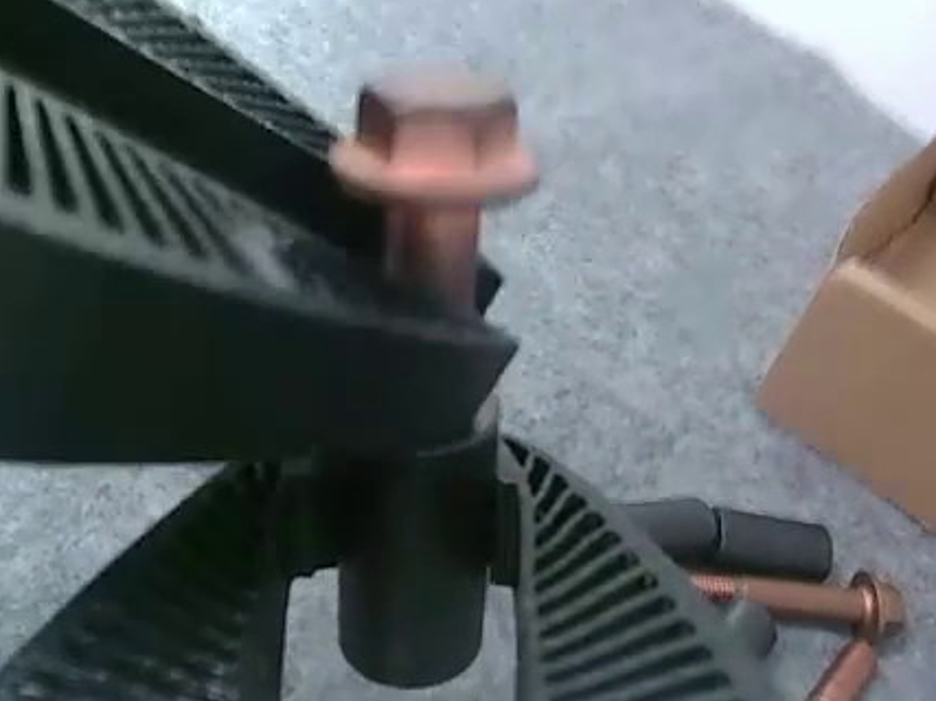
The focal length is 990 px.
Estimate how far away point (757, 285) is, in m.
0.391
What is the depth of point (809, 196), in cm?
44.4
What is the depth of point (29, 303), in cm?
6.5
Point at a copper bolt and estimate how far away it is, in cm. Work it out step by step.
Position in the image: (435, 150)
Opposite edges: (385, 262), (478, 78)
Size in the image = √((478 − 385)² + (262 − 78)²) = 206 px
Physical size ≈ 2.3 cm
Distance from the camera = focal length × physical size ÷ size in the image = 990 × 2.3 ÷ 206 = 11.1 cm
